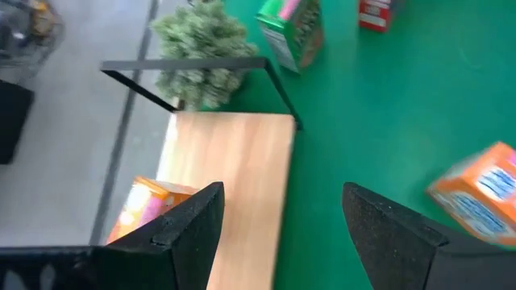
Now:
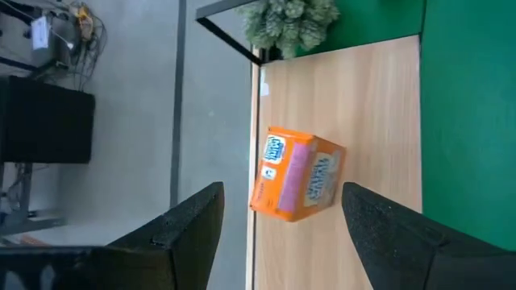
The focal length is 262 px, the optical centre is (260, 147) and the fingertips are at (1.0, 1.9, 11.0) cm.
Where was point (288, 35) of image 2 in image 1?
[190, 94]
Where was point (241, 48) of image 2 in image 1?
[151, 96]
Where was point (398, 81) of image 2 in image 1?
[274, 150]
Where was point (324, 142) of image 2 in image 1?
[184, 197]
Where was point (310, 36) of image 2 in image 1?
[208, 99]
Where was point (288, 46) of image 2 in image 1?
[191, 103]
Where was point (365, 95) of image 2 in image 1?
[248, 156]
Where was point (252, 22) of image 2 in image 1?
[162, 77]
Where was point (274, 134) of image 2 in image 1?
[137, 184]
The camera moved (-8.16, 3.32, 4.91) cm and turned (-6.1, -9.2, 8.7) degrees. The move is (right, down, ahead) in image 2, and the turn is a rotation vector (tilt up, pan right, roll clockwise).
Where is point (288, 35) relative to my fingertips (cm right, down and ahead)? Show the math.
In image 1: (190, 94)
Lens distortion: small
Without the rotation = (190, 94) rotated by (6.1, 9.2, -8.7) degrees = (223, 75)
Shift in x = 223 - 288 = -65 px
Pixels from centre = 223 - 260 = -37 px
Depth = (focal length * move right - pixels from centre * move ahead) / shift = (262 * (-8.16) - (-37) * 4.91) / (-65) = (-2137.92 - (-181.67)) / (-65) = -1956.25 / (-65) = 30.1 cm
Right of the camera = (x - centre x) * depth / focal length = (288 - 260) * 30.1 / 262 = 3.2 cm
Down from the camera = (y - centre y) * depth / focal length = (35 - 147) * 30.1 / 262 = -12.9 cm
Offset = (right, down, depth) - fingertips = (3.2, -12.9, 30.1) - (1.0, 1.9, 11.0) = (2.2, -14.8, 19.1) cm
Is that point where the fingertips would close? no
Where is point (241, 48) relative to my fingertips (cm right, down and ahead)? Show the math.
In image 1: (151, 96)
Lens distortion: small
Without the rotation = (151, 96) rotated by (6.1, 9.2, -8.7) degrees = (187, 84)
Shift in x = 187 - 241 = -54 px
Pixels from centre = 187 - 260 = -73 px
Depth = (focal length * move right - pixels from centre * move ahead) / shift = (262 * (-8.16) - (-73) * 4.91) / (-54) = (-2137.92 - (-358.43)) / (-54) = -1779.49 / (-54) = 33.0 cm
Right of the camera = (x - centre x) * depth / focal length = (241 - 260) * 33.0 / 262 = -2.4 cm
Down from the camera = (y - centre y) * depth / focal length = (48 - 147) * 33.0 / 262 = -12.5 cm
Offset = (right, down, depth) - fingertips = (-2.4, -12.5, 33.0) - (1.0, 1.9, 11.0) = (-3.4, -14.4, 22.0) cm
Is that point where the fingertips would close? no
